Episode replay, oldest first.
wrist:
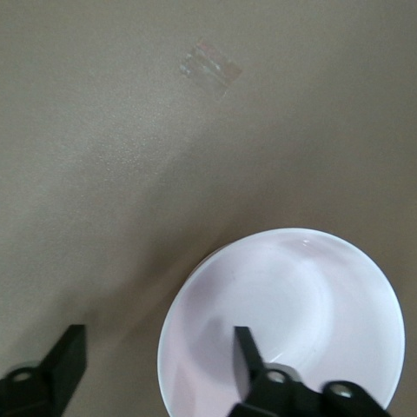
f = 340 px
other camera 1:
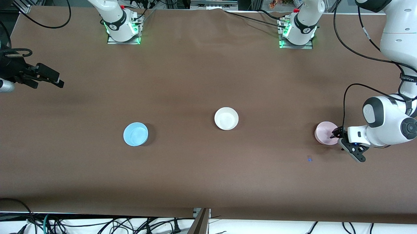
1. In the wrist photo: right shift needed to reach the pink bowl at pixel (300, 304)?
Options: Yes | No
Yes
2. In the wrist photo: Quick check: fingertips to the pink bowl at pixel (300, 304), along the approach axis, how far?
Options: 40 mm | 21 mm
40 mm
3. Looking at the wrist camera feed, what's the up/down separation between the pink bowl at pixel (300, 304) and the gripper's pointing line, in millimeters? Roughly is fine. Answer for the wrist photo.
Up by 3 mm.
